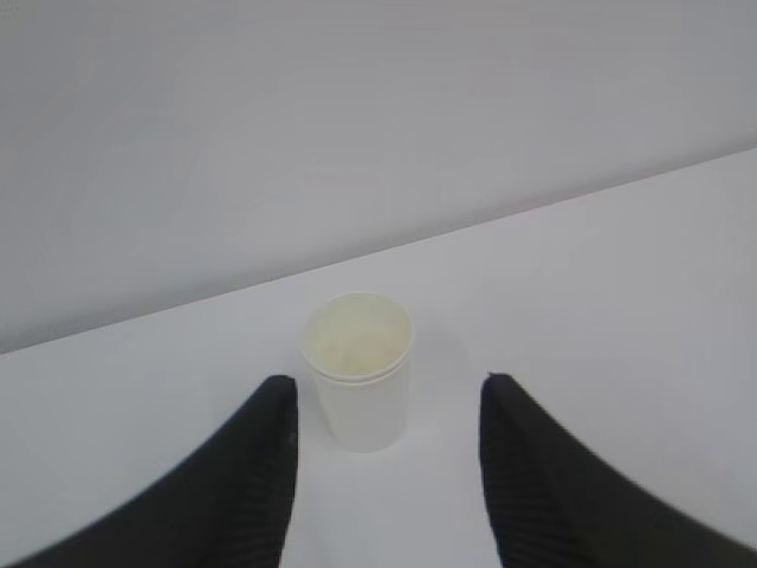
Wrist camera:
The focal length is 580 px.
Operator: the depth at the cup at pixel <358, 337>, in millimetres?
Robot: 380 millimetres
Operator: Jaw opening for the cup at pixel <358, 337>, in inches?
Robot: 2.3 inches
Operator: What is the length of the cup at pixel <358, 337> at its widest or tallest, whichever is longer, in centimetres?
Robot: 10.2 centimetres
